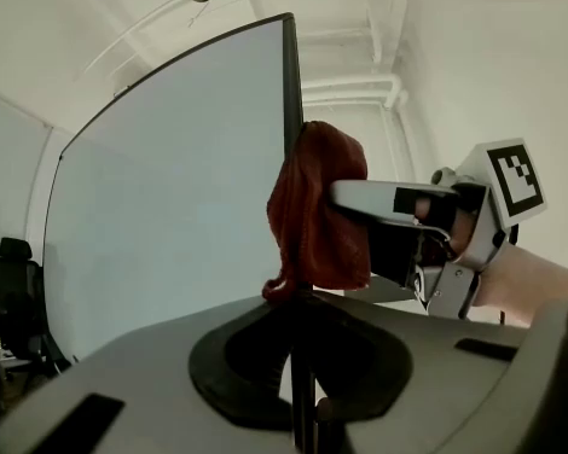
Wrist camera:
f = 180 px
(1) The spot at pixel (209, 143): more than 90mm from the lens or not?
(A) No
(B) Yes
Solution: B
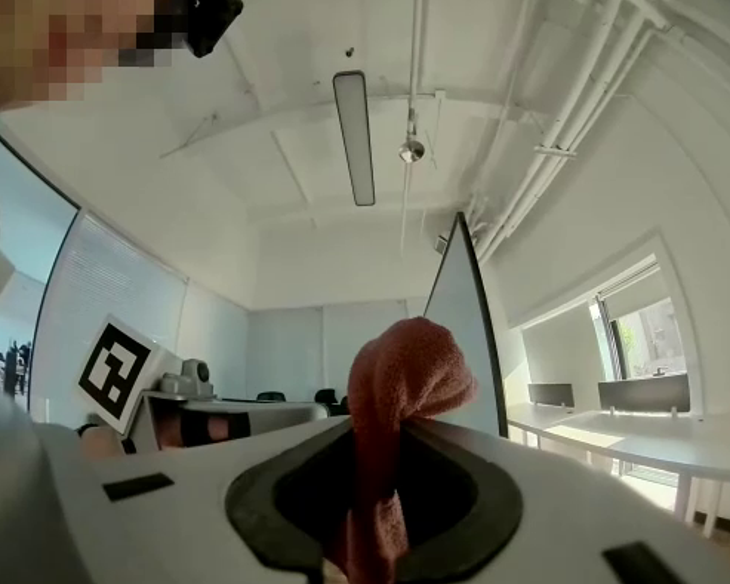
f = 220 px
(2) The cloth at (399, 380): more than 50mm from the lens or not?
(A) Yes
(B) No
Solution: A
